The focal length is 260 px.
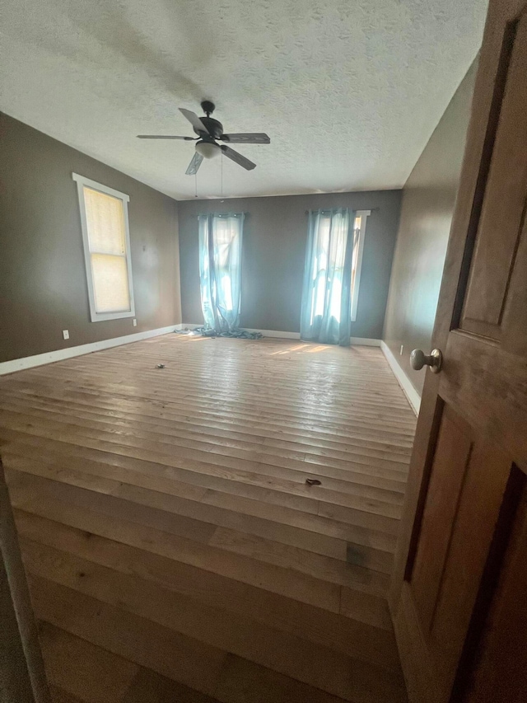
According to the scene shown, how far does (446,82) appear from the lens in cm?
206

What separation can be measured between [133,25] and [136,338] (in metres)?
3.86

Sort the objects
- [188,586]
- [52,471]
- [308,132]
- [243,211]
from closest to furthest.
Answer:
[188,586], [52,471], [308,132], [243,211]

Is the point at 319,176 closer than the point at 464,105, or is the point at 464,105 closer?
the point at 464,105

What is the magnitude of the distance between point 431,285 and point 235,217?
13.0ft

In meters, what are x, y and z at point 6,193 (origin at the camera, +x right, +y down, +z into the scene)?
(-2.70, -1.66, 2.78)

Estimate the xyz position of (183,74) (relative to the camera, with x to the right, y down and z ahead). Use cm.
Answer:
(-64, -220, 210)

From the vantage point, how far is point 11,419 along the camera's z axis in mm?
1951

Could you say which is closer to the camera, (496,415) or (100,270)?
(496,415)

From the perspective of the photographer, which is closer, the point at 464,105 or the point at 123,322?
the point at 464,105

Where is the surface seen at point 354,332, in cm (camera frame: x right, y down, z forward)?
(173, -36, 502)

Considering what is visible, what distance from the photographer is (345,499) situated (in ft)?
4.43

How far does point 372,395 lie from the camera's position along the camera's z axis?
8.85 ft

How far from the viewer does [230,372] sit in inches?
128

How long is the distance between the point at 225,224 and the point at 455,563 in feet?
18.3

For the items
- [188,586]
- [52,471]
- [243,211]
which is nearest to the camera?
[188,586]

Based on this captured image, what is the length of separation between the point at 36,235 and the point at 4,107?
3.77ft

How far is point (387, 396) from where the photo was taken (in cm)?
267

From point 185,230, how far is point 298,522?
18.9 feet

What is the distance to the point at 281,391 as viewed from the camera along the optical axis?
2719mm

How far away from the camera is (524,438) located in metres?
0.38

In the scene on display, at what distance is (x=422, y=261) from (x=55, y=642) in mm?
3391

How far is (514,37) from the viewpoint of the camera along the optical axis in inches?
18.8
